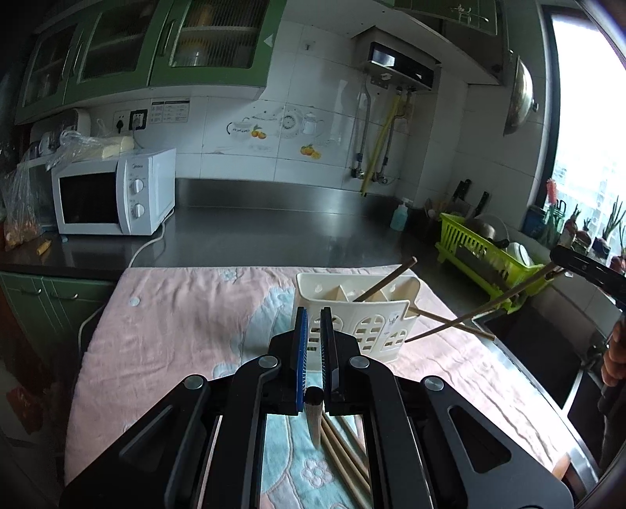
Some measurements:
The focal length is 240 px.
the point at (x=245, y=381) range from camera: 6.9 centimeters
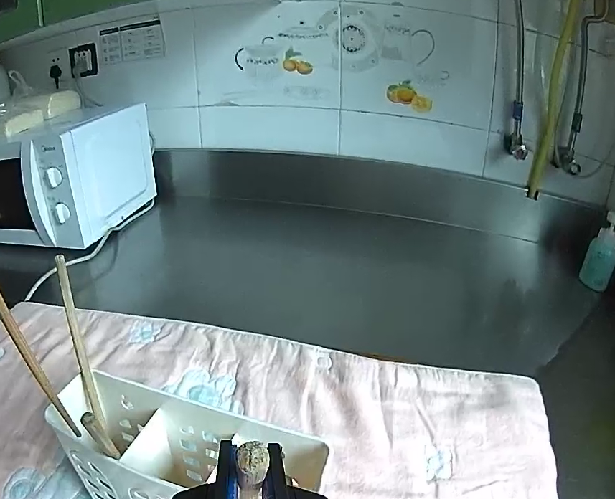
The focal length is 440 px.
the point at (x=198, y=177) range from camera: 105.7 centimeters
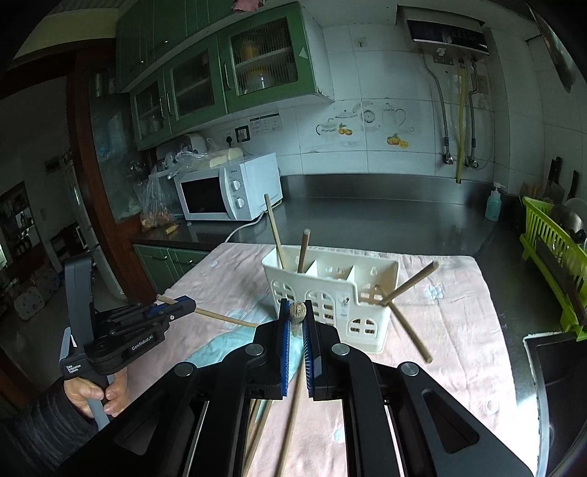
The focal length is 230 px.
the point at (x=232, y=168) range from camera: 81.3 centimeters
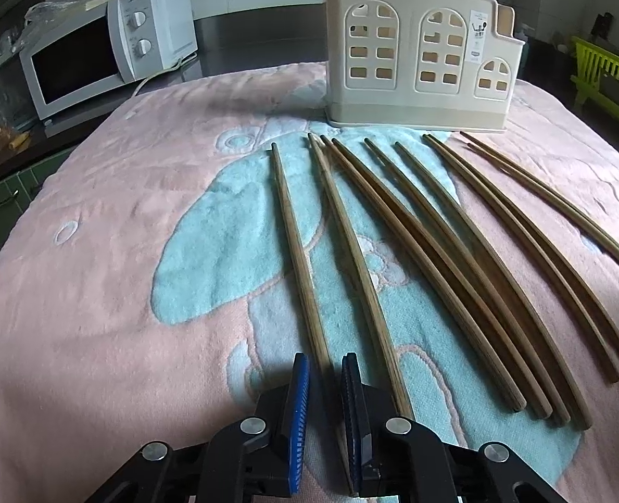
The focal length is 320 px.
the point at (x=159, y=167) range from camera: 24.9 centimeters
